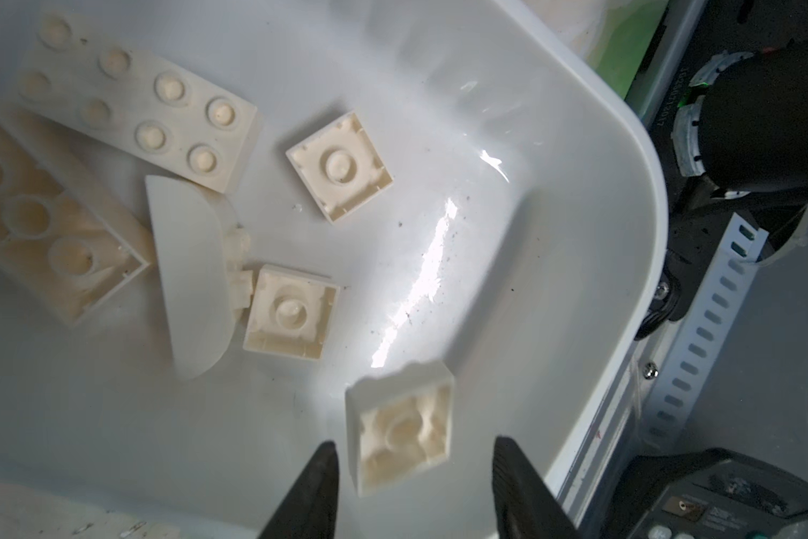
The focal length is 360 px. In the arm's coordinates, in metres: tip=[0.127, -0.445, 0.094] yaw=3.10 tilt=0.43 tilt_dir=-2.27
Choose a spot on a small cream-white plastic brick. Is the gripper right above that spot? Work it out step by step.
Small cream-white plastic brick: at (341, 169)
Going straight down, the gripper lands at: (368, 335)
Error right in the picture ~ -0.012 m
Error up in the picture ~ 0.071 m
Picture right, in the arm's axes = (cos(yaw), sin(yaw)) = (cos(3.10), sin(3.10)) = (-0.999, 0.042)
Picture up, in the arm's axes = (-sin(yaw), cos(yaw)) = (-0.042, -0.999)
Move = error right * picture right + error up * picture up = -0.012 * (-0.999, 0.042) + 0.071 * (-0.042, -0.999) = (0.009, -0.071) m
Target = tip + move = (0.127, -0.445) + (0.009, -0.071) = (0.136, -0.516) m
Distance to move = sqrt(0.009**2 + (-0.071)**2) = 0.072 m
Lined up (within 0.02 m)? 0.072 >= 0.02, so no
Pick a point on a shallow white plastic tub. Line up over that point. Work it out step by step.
Shallow white plastic tub: at (327, 4)
Going straight down, the gripper lands at: (368, 335)
Error right in the picture ~ -0.015 m
Error up in the picture ~ 0.128 m
Picture right, in the arm's axes = (cos(yaw), sin(yaw)) = (cos(3.10), sin(3.10)) = (-0.999, 0.042)
Picture up, in the arm's axes = (-sin(yaw), cos(yaw)) = (-0.042, -0.999)
Move = error right * picture right + error up * picture up = -0.015 * (-0.999, 0.042) + 0.128 * (-0.042, -0.999) = (0.010, -0.129) m
Target = tip + move = (0.127, -0.445) + (0.010, -0.129) = (0.137, -0.574) m
Distance to move = sqrt(0.010**2 + (-0.129)**2) = 0.129 m
Lined up already (within 0.02 m)? 0.129 >= 0.02, so no
